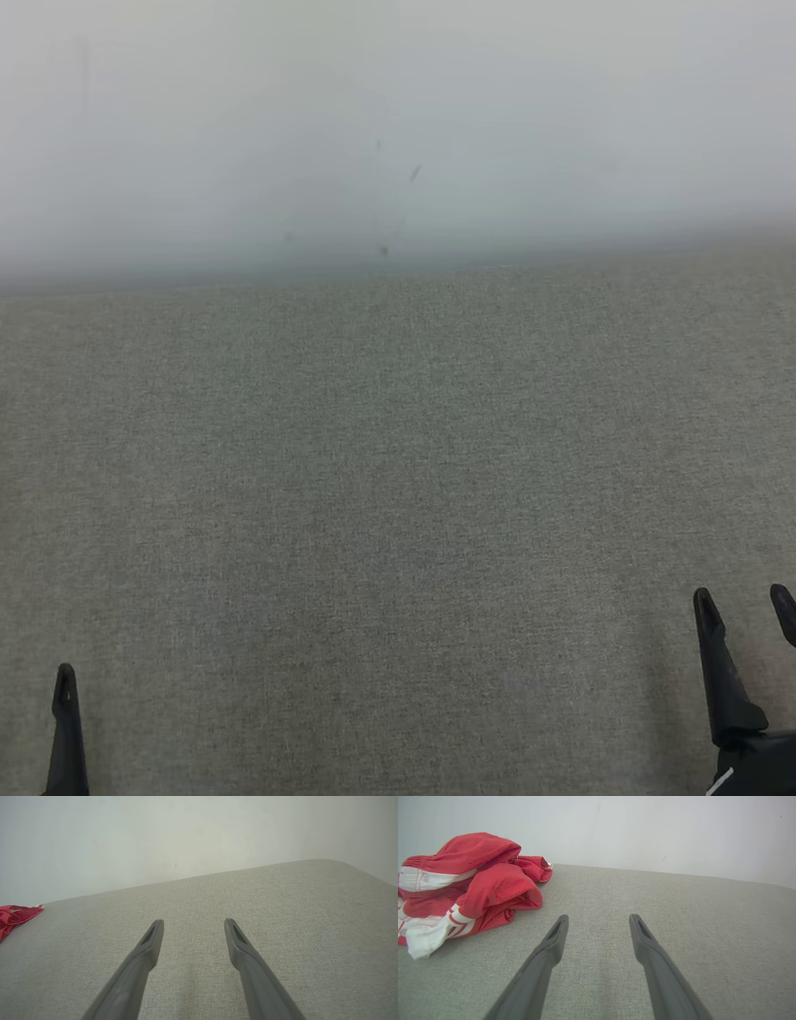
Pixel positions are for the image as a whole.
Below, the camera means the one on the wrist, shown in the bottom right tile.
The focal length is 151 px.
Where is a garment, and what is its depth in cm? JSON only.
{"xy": [469, 889], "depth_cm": 15.7}
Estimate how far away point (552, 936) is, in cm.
8.7
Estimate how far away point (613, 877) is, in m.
0.369
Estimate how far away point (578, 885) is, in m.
0.322
